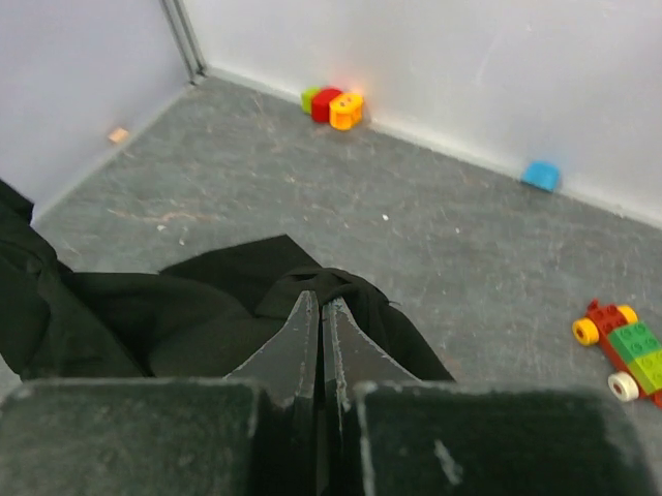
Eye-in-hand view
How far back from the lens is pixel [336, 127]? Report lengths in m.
Depth: 0.725 meters.
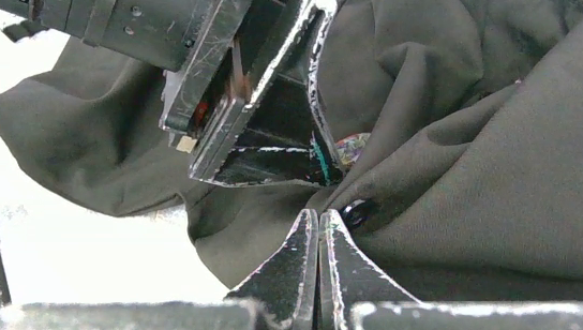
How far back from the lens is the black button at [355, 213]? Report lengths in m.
Depth: 0.218 meters.
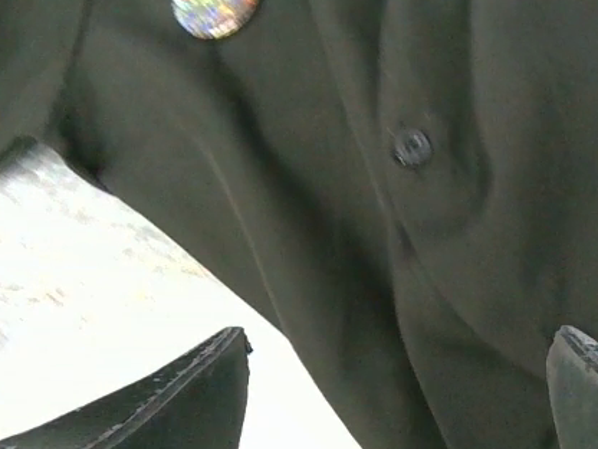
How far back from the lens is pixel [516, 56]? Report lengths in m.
Depth: 0.208 meters.
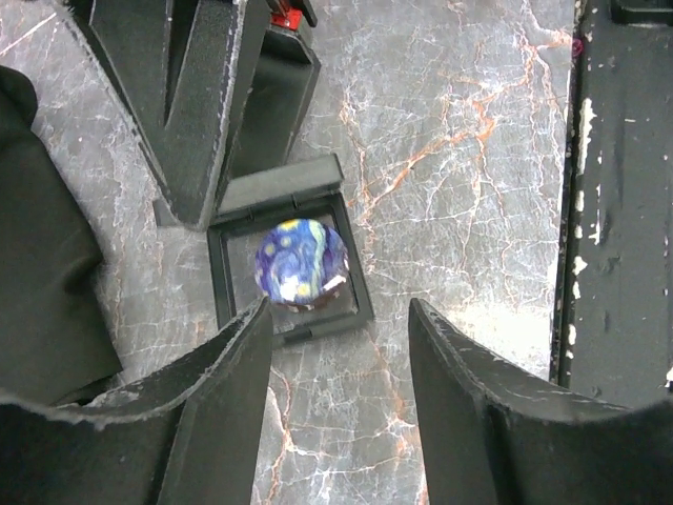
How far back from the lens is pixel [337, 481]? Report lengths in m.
Depth: 0.199 meters.
